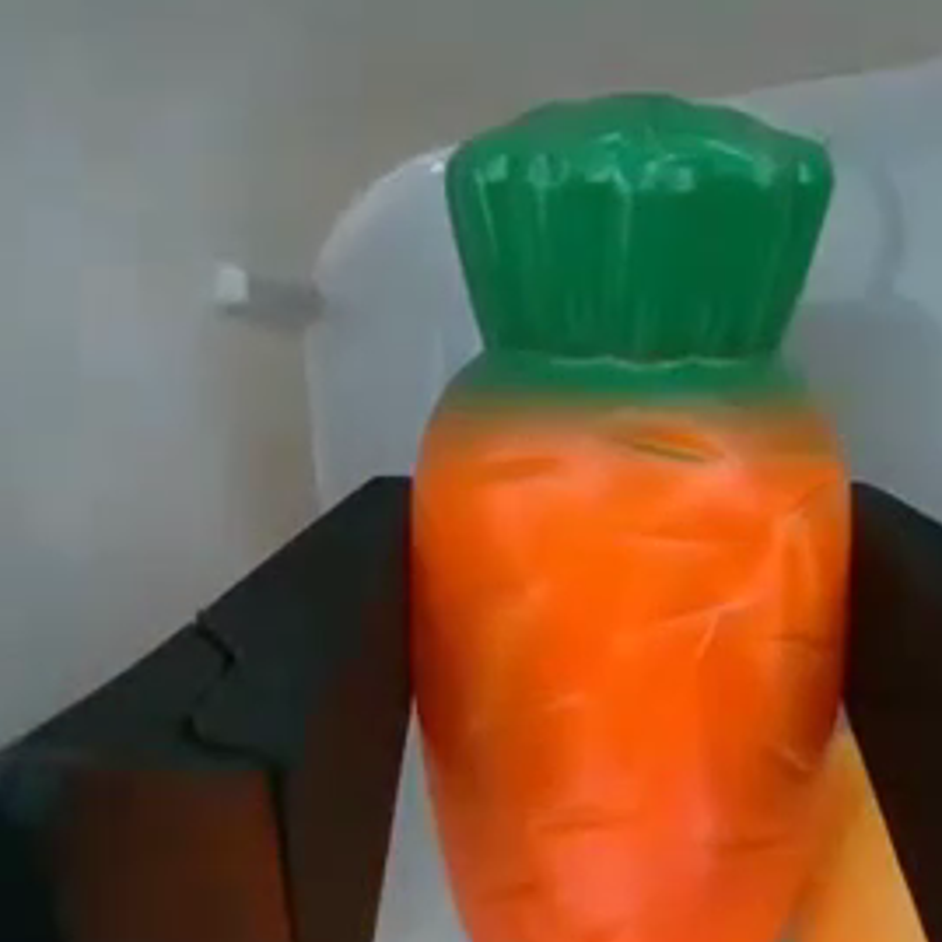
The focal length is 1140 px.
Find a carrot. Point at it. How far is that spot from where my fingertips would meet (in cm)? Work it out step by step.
Where the fingertips would meet: pixel (643, 546), depth ~ 11.0 cm
Carrot: pixel (635, 481), depth ~ 8.3 cm
Ahead = object depth - fingertip depth = 8.3 - 11.0 = -2.7 cm
Right of the fingertips ~ -0.3 cm
Down from the fingertips ~ -0.9 cm
Straight-line distance = sqrt(ahead**2 + right**2 + down**2) = sqrt((-2.7)**2 + (-0.3)**2 + (-0.9)**2) = 2.9 cm
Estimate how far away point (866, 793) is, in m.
0.10
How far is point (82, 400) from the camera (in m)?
0.10
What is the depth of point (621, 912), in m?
0.09
